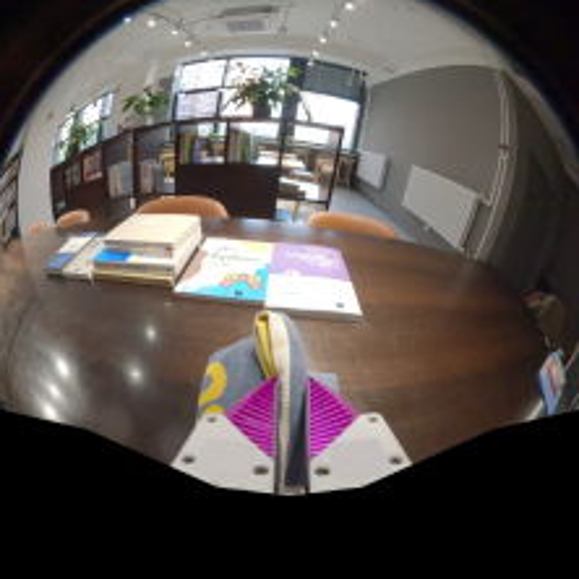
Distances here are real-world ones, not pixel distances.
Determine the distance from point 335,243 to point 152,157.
approx. 1.835 metres
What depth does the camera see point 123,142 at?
approx. 1.294 metres
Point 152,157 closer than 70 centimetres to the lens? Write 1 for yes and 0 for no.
0
